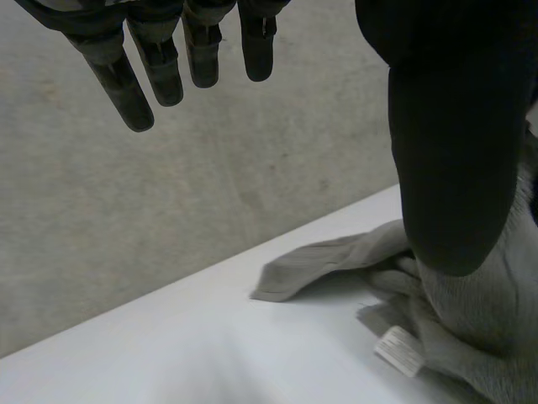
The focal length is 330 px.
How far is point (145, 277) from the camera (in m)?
0.65
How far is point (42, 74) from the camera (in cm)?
54.0
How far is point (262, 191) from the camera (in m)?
0.72
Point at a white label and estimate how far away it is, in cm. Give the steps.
Pixel: (398, 350)
Endpoints: (392, 365), (413, 336)
Size in pixels = √((413 − 392)² + (365 − 336)²) = 36 px
Actual size ≈ 3.4 cm
Depth = focal length × actual size ÷ size in pixels = 330 × 3.4 ÷ 36 = 31.2 cm
